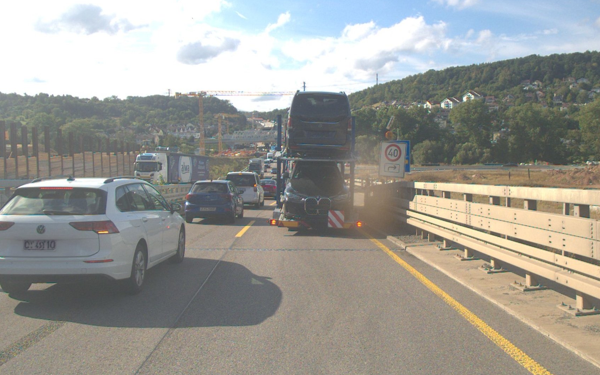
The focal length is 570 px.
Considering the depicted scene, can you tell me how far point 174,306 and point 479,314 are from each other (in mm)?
3530

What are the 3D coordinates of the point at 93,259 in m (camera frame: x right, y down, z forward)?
(-2.30, 0.76, 6.39)

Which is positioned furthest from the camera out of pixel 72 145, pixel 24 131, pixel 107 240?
pixel 72 145

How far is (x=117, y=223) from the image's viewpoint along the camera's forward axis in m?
6.78

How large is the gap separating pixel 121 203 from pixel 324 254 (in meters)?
5.00

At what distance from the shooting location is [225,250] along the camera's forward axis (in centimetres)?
1173

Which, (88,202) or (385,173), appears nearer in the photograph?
(88,202)

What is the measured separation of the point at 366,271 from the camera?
30.6 ft

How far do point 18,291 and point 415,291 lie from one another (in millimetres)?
4896

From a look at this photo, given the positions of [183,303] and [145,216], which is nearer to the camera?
[183,303]

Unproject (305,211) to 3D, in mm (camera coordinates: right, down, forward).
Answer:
(137, 609, 15040)

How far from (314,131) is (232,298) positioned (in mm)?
8835

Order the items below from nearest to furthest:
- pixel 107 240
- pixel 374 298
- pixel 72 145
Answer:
pixel 107 240 < pixel 374 298 < pixel 72 145

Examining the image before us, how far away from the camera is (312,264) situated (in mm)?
10049

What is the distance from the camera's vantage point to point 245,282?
27.2 feet

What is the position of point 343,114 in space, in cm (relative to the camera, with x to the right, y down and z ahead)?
(116, -186, 1525)

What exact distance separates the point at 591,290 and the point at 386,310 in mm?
2154

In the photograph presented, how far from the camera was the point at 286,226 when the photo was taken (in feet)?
49.5

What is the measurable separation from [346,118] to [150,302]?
9.51 meters

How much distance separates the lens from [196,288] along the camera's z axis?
7845mm

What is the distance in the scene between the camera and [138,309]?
660cm

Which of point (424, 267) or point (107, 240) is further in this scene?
point (424, 267)

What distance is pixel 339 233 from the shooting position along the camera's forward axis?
15.7m
